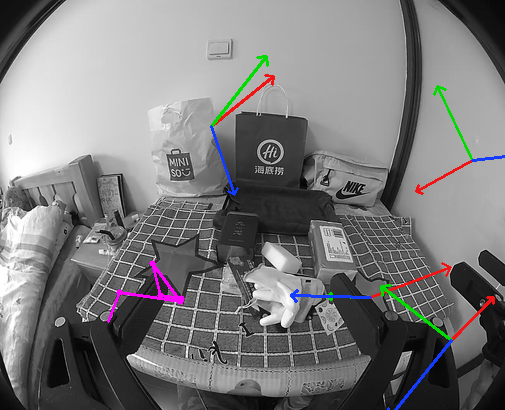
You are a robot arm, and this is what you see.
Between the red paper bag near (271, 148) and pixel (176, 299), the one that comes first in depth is pixel (176, 299).
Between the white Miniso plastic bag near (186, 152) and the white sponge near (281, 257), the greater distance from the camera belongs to the white Miniso plastic bag.
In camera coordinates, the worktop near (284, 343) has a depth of 27.7 cm.
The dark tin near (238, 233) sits 41.2 cm from the camera.
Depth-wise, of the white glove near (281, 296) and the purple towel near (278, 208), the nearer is the white glove.
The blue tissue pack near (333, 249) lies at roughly 39.0 cm from the camera.
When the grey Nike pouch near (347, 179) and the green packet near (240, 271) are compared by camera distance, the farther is the grey Nike pouch.
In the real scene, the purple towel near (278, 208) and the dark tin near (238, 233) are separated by 22.9 cm, point to point.
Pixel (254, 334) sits 29.3 cm from the camera.
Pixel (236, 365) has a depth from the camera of 24.0 cm.
